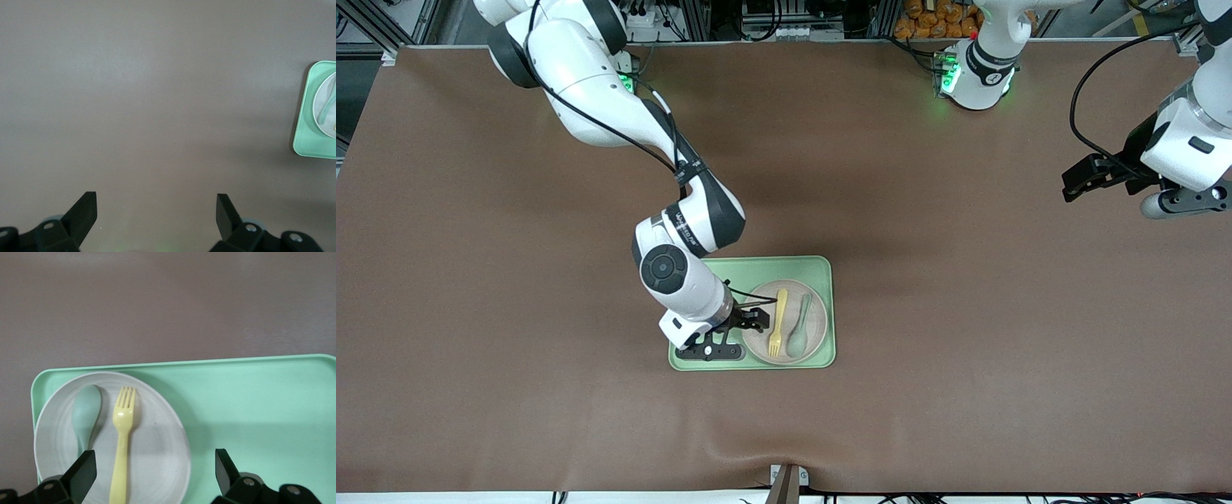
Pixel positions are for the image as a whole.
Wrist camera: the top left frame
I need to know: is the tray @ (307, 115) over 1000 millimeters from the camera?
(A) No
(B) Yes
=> (A) No
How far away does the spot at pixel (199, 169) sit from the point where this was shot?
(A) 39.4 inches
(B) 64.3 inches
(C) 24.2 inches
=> (C) 24.2 inches
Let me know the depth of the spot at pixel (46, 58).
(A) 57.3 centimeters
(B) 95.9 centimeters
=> (A) 57.3 centimeters
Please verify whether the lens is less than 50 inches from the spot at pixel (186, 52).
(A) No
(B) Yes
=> (B) Yes
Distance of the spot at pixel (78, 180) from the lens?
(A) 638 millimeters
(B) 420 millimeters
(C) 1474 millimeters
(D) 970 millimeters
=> (A) 638 millimeters
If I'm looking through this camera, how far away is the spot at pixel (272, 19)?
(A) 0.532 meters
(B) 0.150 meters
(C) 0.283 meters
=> (A) 0.532 meters
